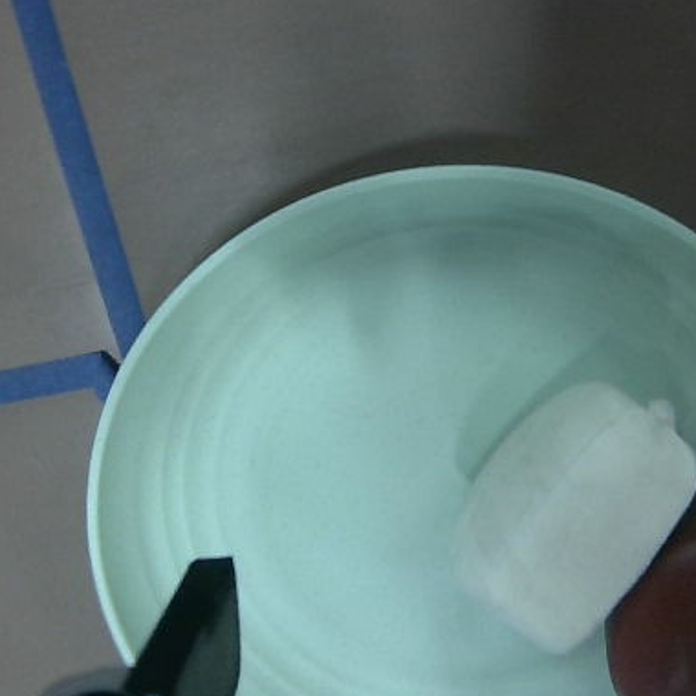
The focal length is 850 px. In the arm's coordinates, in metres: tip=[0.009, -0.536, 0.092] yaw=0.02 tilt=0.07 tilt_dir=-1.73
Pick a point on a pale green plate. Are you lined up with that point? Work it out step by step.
Pale green plate: at (312, 402)
Spot straight below the gripper: (473, 422)
Error right in the picture ≈ -0.045 m
Error up in the picture ≈ 0.008 m
Picture right, in the arm's axes = (cos(yaw), sin(yaw)) = (cos(0.02), sin(0.02)) = (1.000, 0.020)
Picture up, in the arm's axes = (-sin(yaw), cos(yaw)) = (-0.020, 1.000)
Move = error right × picture right + error up × picture up = -0.045 × (1.000, 0.020) + 0.008 × (-0.020, 1.000) = (-0.045, 0.007) m
Goal = tip + move = (0.009, -0.536) + (-0.045, 0.007) = (-0.036, -0.529) m
Length of the move = √((-0.045)² + 0.007²) = 0.046 m
Lined up (within 0.02 m)? 0.046 ≥ 0.02, so no
